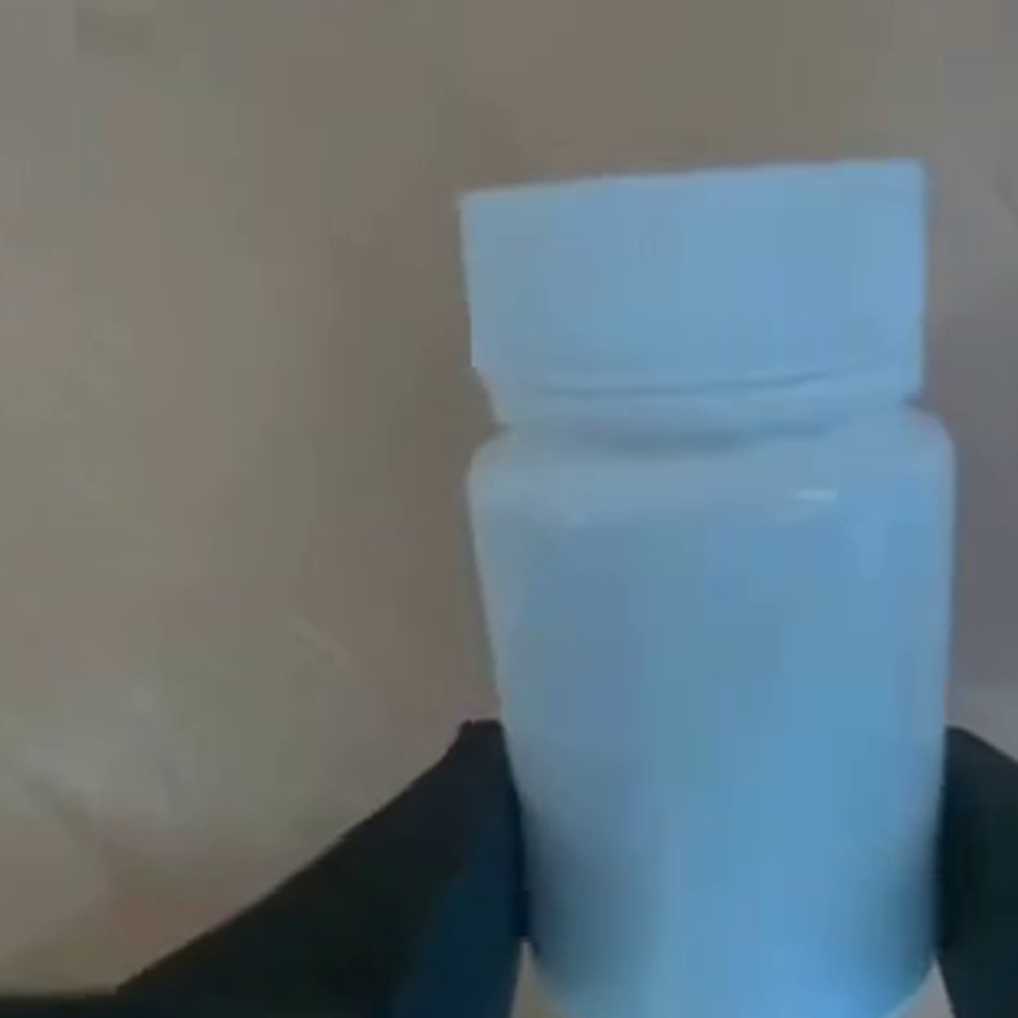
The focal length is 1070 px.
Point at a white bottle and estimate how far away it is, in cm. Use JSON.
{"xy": [711, 623], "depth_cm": 7.8}
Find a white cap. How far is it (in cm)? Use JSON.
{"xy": [698, 279], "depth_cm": 7.4}
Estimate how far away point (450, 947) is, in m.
0.065
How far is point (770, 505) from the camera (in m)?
0.076
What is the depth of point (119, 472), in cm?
12.6
